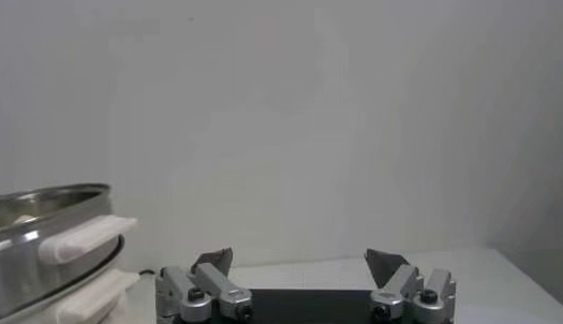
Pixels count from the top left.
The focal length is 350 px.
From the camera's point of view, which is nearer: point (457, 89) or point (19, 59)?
Point (457, 89).

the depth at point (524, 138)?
Approx. 582 millimetres.

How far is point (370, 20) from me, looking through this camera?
Approx. 582 millimetres.

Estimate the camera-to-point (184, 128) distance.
Approx. 650 millimetres.

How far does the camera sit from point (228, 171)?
Approx. 652 millimetres.

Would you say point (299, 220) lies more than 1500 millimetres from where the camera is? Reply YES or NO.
NO.

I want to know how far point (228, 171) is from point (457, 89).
Approx. 418 millimetres.

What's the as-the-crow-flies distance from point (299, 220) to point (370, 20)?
Approx. 364 millimetres.

